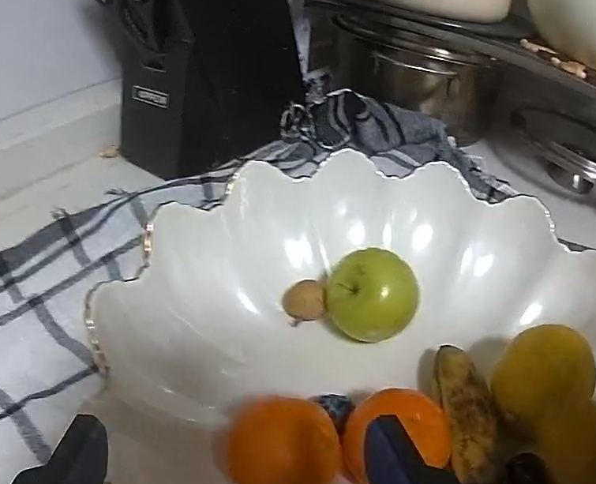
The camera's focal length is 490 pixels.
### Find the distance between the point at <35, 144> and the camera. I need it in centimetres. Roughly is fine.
36 centimetres.

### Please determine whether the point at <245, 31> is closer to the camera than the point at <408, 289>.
No.

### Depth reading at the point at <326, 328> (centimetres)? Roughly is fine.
26 centimetres.

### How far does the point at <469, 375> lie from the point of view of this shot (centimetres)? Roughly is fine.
22 centimetres.

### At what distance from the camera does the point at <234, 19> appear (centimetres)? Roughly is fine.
34 centimetres.

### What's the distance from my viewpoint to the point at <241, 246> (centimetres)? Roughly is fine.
26 centimetres.

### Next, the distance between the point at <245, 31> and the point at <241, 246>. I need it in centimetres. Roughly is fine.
19 centimetres.

